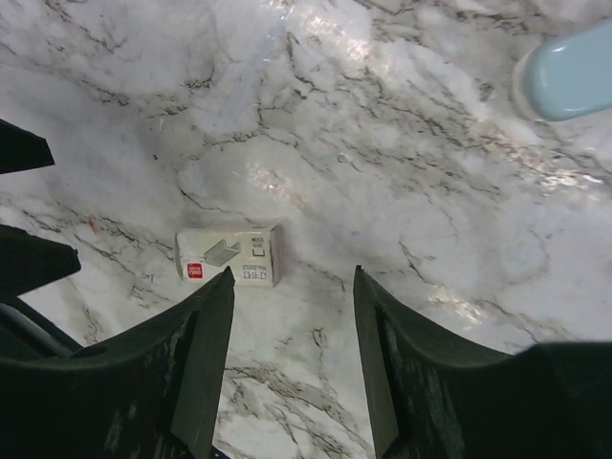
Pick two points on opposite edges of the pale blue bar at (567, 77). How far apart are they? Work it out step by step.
Physical size ~ 2.7 cm
Edges: (557, 39), (578, 116)
Apparent size = sqrt((578 - 557)**2 + (116 - 39)**2) = 80 px
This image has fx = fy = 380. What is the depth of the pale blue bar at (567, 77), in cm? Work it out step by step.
Distance from the camera = focal length * physical size / apparent size = 380 * 2.7 / 80 = 12.8 cm
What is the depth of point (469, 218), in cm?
18.0
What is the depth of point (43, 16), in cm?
20.4
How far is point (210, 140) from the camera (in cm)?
20.0
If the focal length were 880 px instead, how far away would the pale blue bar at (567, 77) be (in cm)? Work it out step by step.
Distance from the camera = focal length * physical size / apparent size = 880 * 2.7 / 80 = 29.7 cm
